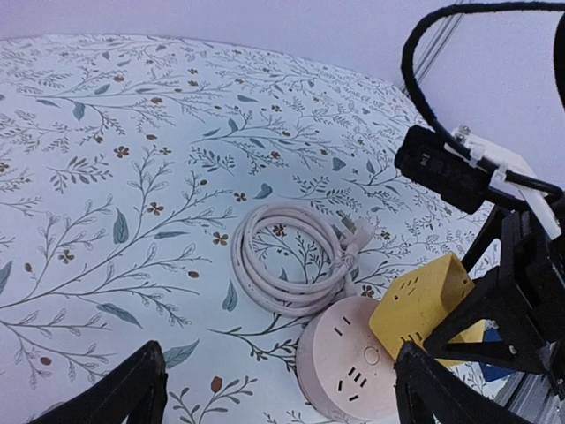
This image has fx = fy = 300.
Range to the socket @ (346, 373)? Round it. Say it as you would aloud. Eighteen centimetres
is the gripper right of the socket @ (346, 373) No
